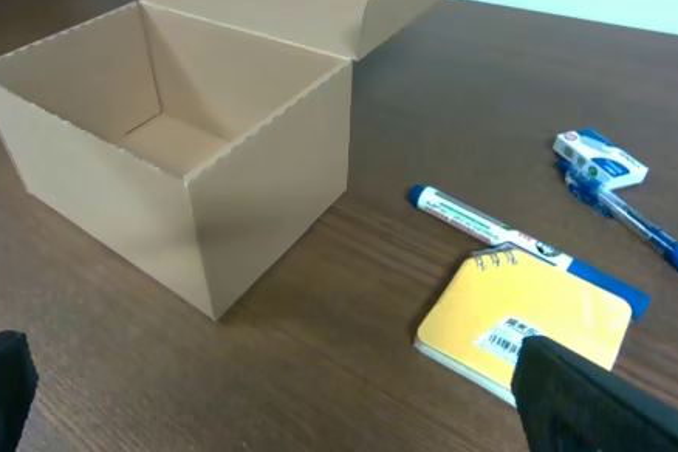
distance gripper fingertips→the notepad?
[a] 1050 millimetres [b] 610 millimetres [c] 206 millimetres [d] 355 millimetres
Answer: c
What's the camera's distance to the box at (167, 110)?
[a] 437 millimetres [b] 210 millimetres
Answer: a
Lateral offset, tool tip to the box at (167, 110)?
[a] left: 96 millimetres [b] right: 96 millimetres
Answer: a
